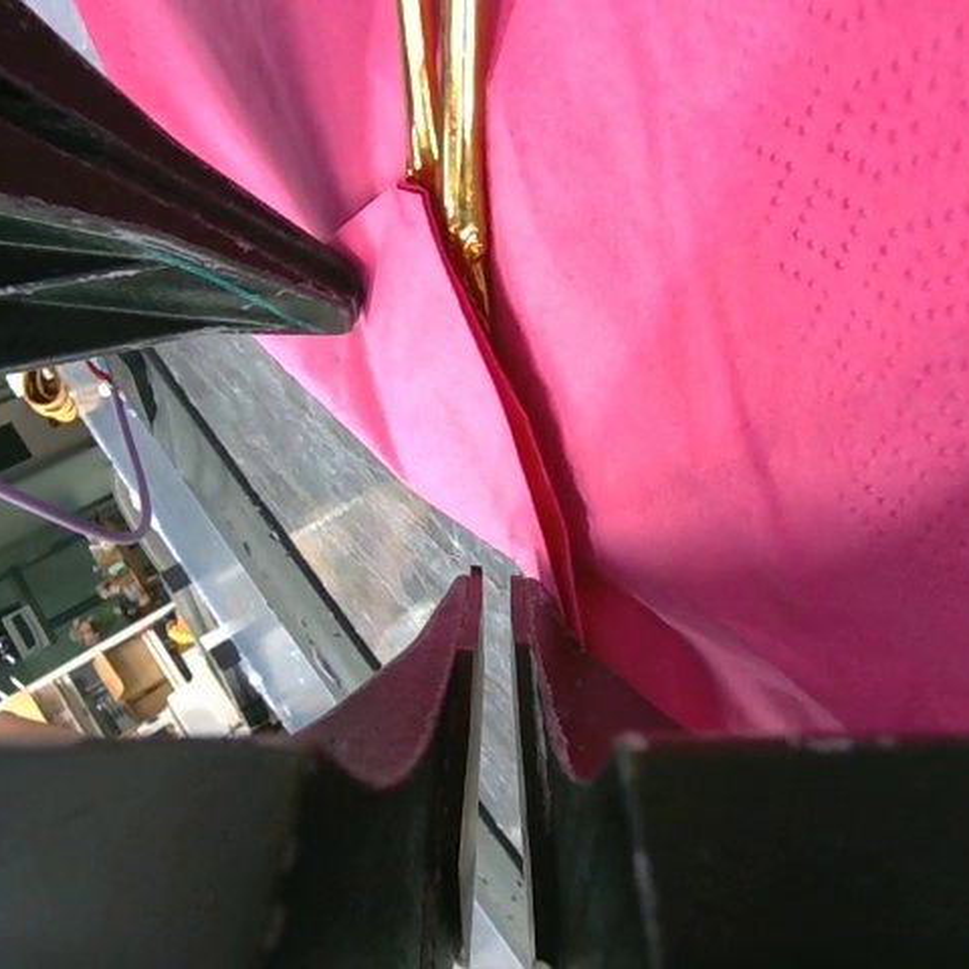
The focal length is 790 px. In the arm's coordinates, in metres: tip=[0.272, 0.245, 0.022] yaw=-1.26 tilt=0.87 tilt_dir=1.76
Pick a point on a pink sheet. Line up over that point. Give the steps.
Pink sheet: pixel (826, 334)
Going straight down, the gripper lands at: (504, 591)
Offset right in the image ≈ 0.042 m
Offset up in the image ≈ 0.075 m
Image right, in the arm's axes = (cos(yaw), sin(yaw)) = (cos(-1.26), sin(-1.26)) = (0.306, -0.952)
Image up, in the arm's axes = (-sin(yaw), cos(yaw)) = (0.952, 0.306)
Move = offset right × image right + offset up × image up = 0.042 × (0.306, -0.952) + 0.075 × (0.952, 0.306) = (0.084, -0.017) m
New position = tip + move = (0.272, 0.245) + (0.084, -0.017) = (0.356, 0.228) m
Length of the move = √(0.084² + (-0.017)²) = 0.086 m
Lined up already (within 0.02 m)? 0.086 ≥ 0.02, so no
